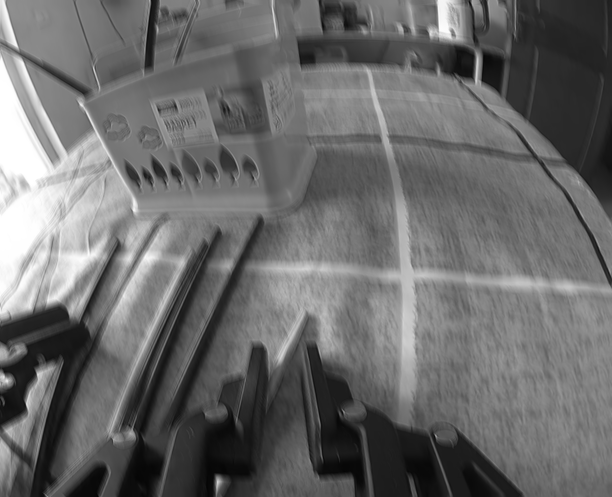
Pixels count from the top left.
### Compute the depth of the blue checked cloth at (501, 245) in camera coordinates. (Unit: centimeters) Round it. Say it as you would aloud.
Fifteen centimetres.

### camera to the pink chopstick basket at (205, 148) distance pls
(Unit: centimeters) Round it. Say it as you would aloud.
Seventeen centimetres.

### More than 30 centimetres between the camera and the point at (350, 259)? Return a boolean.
False

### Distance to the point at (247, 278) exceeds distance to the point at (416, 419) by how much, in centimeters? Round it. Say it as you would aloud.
Six centimetres.

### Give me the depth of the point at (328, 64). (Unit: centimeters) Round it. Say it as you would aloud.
One hundred twenty-four centimetres.

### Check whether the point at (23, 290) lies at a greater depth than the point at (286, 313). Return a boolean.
True

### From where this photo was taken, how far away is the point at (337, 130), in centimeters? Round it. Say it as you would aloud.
Twenty-seven centimetres.

